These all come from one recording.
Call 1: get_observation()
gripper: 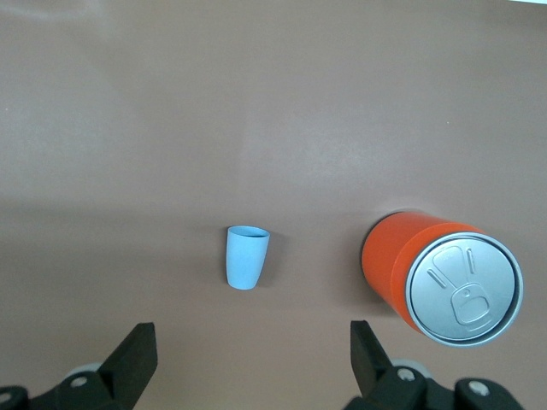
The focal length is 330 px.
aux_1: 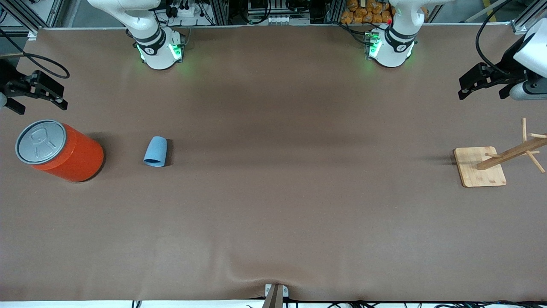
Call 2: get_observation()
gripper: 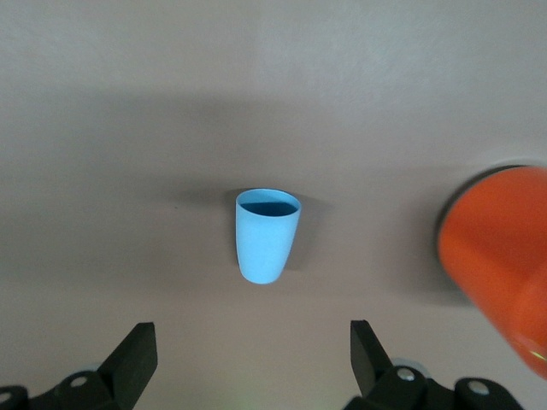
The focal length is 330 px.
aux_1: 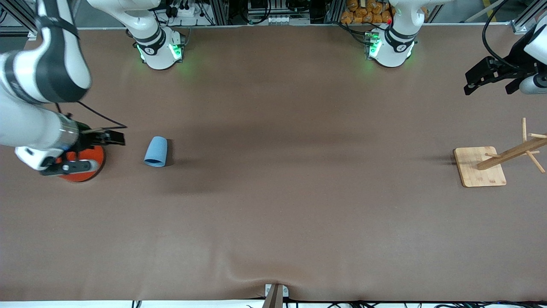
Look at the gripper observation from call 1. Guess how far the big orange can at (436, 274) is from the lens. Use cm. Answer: 45.8 centimetres.
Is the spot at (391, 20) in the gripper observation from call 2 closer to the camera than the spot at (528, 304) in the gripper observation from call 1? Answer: Yes.
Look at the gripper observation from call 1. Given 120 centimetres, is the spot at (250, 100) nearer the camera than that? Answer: Yes.
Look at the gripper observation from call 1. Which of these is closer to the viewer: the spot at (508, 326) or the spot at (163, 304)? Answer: The spot at (508, 326).
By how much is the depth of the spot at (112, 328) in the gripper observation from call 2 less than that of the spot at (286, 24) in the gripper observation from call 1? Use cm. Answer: 10.0 centimetres.
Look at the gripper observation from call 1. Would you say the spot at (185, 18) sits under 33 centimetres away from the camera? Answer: No.
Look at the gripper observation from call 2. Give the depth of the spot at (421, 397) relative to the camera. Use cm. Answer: 9.4 centimetres.
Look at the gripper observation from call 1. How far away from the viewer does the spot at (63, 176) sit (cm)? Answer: 64.5 centimetres.
